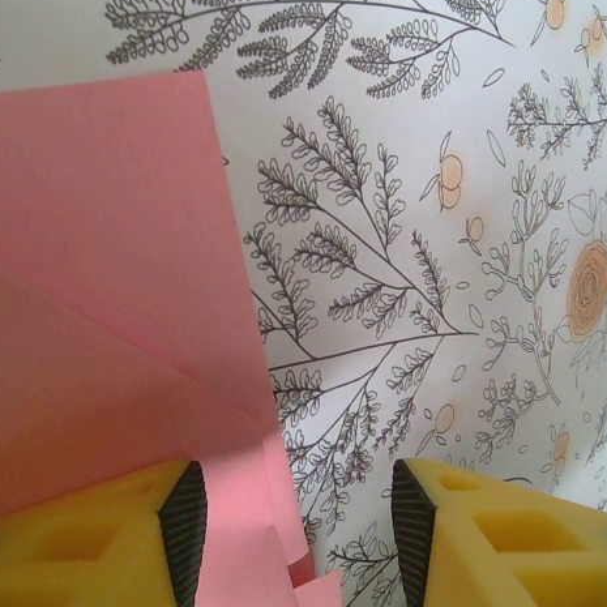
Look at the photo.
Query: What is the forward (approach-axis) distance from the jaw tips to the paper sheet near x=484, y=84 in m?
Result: 0.074
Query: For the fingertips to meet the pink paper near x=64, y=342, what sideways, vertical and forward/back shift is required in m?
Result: 0.035 left / 0.033 up / 0.006 back
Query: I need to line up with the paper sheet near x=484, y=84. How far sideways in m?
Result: 0.050 right
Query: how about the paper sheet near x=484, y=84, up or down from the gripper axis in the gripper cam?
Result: up
